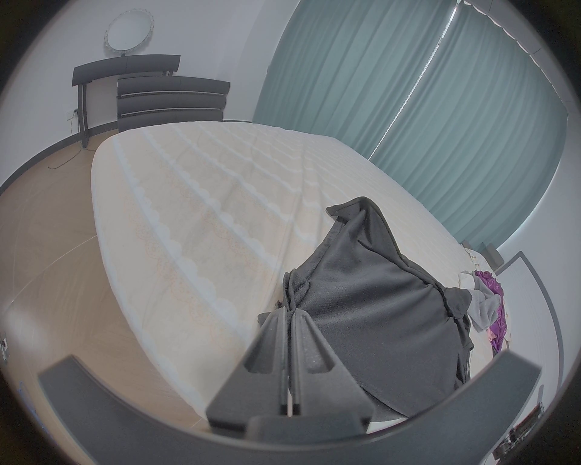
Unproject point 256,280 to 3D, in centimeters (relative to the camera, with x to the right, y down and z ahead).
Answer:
(-3.6, 5.1, 15.9)

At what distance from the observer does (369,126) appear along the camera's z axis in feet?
3.937

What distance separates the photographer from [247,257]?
173 millimetres

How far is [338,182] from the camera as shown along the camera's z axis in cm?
42.8

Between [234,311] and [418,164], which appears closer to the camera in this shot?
[234,311]

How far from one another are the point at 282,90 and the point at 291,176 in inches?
76.61

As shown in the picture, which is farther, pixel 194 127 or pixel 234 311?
pixel 194 127

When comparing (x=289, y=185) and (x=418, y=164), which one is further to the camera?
(x=418, y=164)

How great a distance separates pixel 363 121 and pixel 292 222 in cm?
157.6

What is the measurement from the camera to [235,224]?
19.7 cm

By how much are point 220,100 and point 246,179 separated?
1.938 m

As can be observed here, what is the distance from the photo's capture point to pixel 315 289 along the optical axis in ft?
0.495

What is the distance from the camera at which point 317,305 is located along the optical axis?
142mm

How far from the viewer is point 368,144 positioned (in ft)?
4.221

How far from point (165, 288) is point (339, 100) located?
1.849m

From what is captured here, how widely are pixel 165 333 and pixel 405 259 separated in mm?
370

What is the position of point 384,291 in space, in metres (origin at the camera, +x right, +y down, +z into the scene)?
(0.129, 0.081, 0.187)

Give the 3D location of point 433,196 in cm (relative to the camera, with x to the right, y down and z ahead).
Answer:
(133.5, -33.4, 112.2)

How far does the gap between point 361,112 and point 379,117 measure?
0.579 ft

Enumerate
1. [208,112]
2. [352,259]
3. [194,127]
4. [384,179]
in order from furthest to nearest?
[208,112] > [384,179] > [194,127] > [352,259]

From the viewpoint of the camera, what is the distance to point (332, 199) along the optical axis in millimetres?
340

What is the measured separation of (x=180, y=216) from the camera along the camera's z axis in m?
0.170

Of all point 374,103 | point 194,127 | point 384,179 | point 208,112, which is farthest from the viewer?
point 208,112
